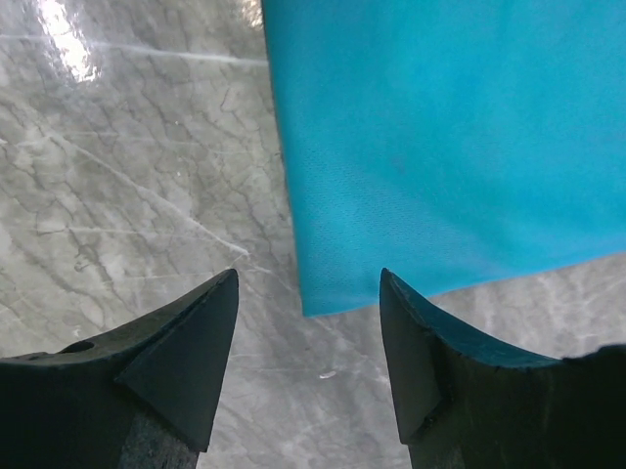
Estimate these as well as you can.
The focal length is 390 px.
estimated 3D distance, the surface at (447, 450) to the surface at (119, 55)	169mm
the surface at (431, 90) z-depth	170mm
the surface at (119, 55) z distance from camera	148mm
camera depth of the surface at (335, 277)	190mm
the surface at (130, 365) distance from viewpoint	67mm
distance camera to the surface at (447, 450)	73mm
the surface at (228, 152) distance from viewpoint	166mm
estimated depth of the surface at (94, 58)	147mm
